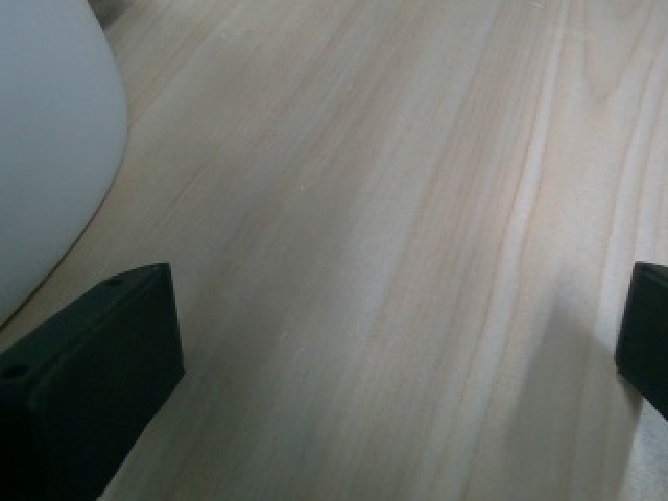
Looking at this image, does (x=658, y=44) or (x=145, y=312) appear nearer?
(x=145, y=312)

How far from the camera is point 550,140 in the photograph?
0.12 m

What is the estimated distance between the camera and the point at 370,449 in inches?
3.46

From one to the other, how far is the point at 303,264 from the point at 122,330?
0.05 meters

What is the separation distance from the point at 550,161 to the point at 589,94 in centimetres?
3.0

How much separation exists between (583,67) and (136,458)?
156mm

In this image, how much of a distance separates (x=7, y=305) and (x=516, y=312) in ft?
0.36

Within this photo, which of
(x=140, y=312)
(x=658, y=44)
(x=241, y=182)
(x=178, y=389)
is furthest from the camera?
(x=658, y=44)

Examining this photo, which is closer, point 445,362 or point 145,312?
point 145,312

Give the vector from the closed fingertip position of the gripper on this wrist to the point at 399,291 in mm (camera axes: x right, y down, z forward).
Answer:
(0, 3, -9)

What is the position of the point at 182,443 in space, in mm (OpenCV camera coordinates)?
(-30, 38, 89)

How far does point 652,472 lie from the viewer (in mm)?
84

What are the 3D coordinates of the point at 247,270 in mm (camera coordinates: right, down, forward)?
(-20, 5, 106)

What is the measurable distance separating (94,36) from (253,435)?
0.10m

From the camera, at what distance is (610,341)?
96 mm

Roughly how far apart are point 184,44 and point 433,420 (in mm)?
130

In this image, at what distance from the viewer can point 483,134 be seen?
12.4 cm

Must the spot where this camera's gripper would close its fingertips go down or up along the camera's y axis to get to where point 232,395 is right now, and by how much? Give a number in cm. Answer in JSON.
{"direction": "down", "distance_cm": 2.3}

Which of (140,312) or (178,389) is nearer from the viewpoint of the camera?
(140,312)

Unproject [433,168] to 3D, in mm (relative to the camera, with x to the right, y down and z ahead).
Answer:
(26, -22, 119)

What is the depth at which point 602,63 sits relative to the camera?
0.444 feet

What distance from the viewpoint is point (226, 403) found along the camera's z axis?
9.3cm

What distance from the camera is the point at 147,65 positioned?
0.454 ft

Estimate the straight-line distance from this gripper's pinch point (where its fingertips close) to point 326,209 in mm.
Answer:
24

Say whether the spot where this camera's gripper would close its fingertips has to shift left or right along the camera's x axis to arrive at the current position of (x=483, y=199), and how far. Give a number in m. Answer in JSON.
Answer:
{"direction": "right", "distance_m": 0.023}

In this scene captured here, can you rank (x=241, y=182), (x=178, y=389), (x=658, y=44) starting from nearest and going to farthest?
(x=178, y=389)
(x=241, y=182)
(x=658, y=44)

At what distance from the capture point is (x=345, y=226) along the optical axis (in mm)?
111
